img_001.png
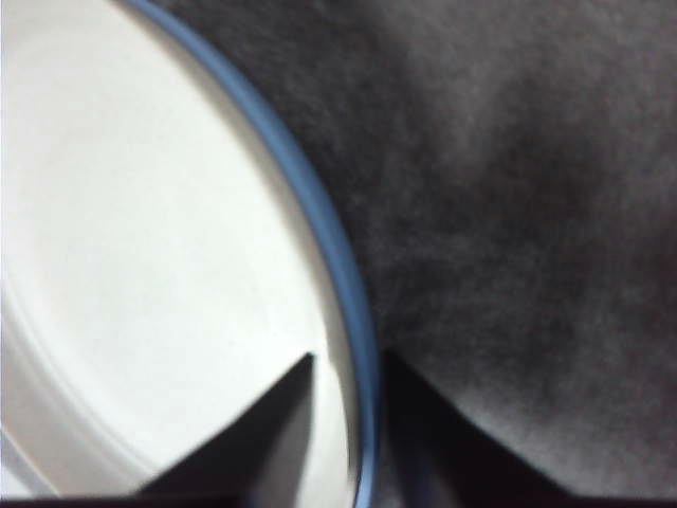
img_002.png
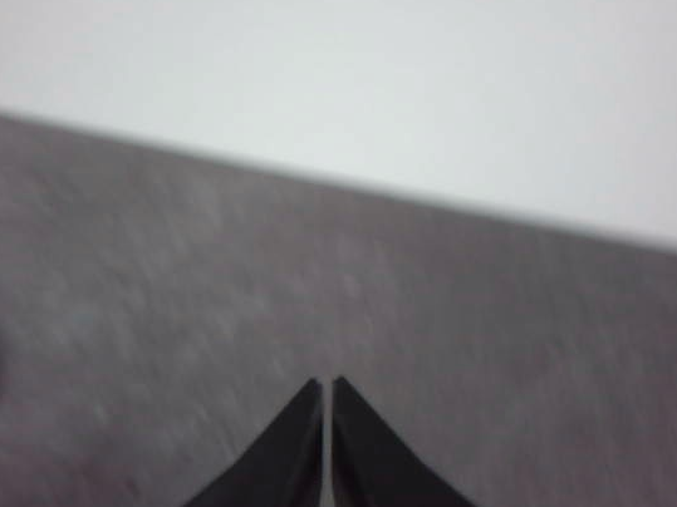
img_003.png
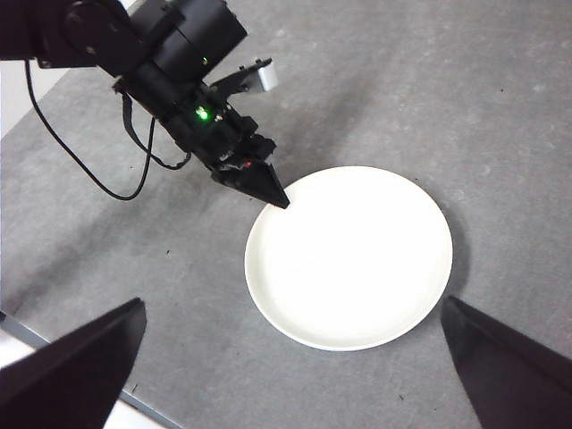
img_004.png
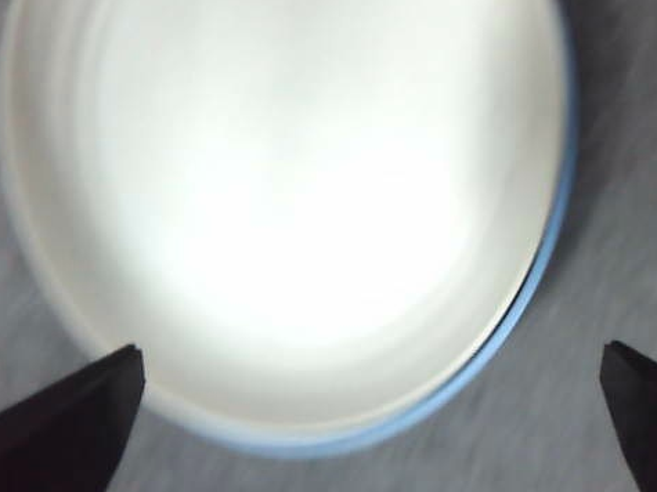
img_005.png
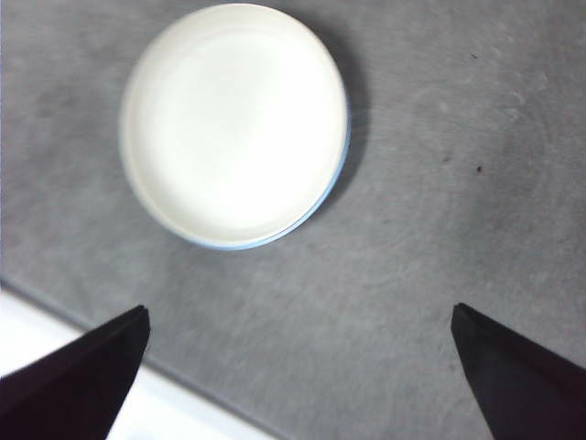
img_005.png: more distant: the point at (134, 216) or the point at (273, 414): point at (134, 216)
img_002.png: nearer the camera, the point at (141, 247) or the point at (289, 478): point at (289, 478)
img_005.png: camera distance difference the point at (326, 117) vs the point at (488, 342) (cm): 23.5
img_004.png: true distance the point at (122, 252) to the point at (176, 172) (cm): 4.1
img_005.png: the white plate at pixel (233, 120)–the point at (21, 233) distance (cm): 28.1
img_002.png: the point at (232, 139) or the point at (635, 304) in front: point at (635, 304)
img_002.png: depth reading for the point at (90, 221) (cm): 50.6
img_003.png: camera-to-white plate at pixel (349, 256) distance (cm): 43.4
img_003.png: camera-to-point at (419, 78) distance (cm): 54.9
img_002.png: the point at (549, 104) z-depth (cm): 62.5
